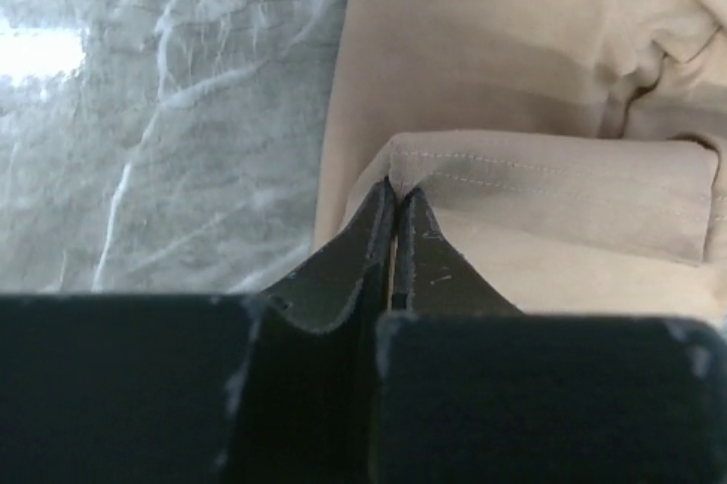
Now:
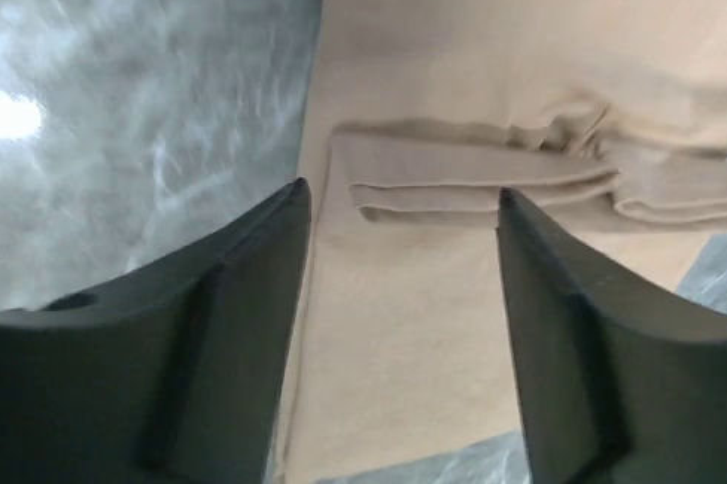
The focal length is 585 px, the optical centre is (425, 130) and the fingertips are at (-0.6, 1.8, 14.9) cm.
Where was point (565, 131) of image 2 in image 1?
[662, 55]
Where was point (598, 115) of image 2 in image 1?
[705, 39]
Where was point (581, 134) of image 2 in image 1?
[682, 63]
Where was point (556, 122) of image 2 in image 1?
[654, 45]
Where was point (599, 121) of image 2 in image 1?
[706, 47]
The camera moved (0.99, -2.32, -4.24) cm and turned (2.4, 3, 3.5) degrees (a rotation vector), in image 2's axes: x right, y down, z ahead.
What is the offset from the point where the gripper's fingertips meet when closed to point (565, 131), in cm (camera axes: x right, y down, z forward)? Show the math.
In image 1: (662, 55)
Lens distortion: small
With the camera's turn undone = (662, 55) rotated by (-2.4, -3, -3.5) degrees = (622, 68)
Disparity in y = 68 - 131 = -63 px
Pixels from centre = 68 - 130 = -62 px
Depth = (focal length * move down - pixels from centre * move ahead) / disparity = (585 * (-2.32) - (-62) * (-4.24)) / (-63) = (-1357.2 - 262.88) / (-63) = -1620.08 / (-63) = 25.7 cm
Right of the camera = (x - centre x) * depth / focal length = (565 - 425) * 25.7 / 585 = 6.2 cm
Down from the camera = (y - centre y) * depth / focal length = (131 - 130) * 25.7 / 585 = 0.0 cm
From the fingertips = (right, down, depth) - fingertips = (6.2, 0.0, 25.7) - (-0.6, 1.8, 14.9) = (6.8, -1.8, 10.8) cm
Between the fingers? no
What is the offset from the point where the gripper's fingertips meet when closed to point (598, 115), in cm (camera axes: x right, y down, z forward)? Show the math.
In image 1: (705, 39)
Lens distortion: small
With the camera's turn undone = (705, 39) rotated by (-2.4, -3, -3.5) degrees = (662, 50)
Disparity in y = 50 - 115 = -65 px
Pixels from centre = 50 - 130 = -80 px
Depth = (focal length * move down - pixels from centre * move ahead) / disparity = (585 * (-2.32) - (-80) * (-4.24)) / (-65) = (-1357.2 - 339.2) / (-65) = -1696.4 / (-65) = 26.1 cm
Right of the camera = (x - centre x) * depth / focal length = (598 - 425) * 26.1 / 585 = 7.7 cm
Down from the camera = (y - centre y) * depth / focal length = (115 - 130) * 26.1 / 585 = -0.7 cm
From the fingertips = (right, down, depth) - fingertips = (7.7, -0.7, 26.1) - (-0.6, 1.8, 14.9) = (8.3, -2.5, 11.2) cm
Between the fingers? no
